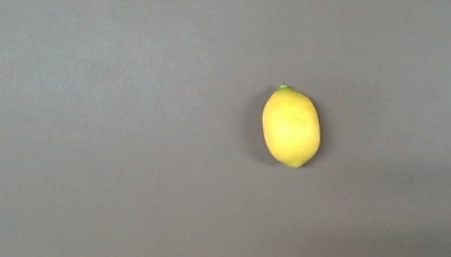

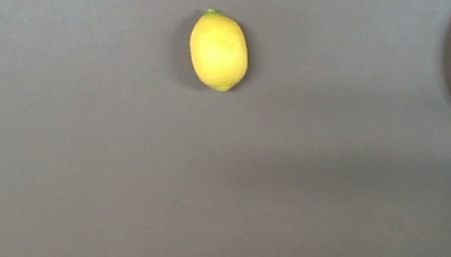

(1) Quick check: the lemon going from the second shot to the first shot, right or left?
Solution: Right.
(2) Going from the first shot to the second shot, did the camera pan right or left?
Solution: Right.
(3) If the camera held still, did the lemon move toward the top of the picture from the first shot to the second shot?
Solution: Yes.
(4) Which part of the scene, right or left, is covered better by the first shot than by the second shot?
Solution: Left.
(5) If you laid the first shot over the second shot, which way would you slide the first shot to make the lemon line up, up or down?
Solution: Up.
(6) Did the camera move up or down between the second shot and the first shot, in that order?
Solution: Up.
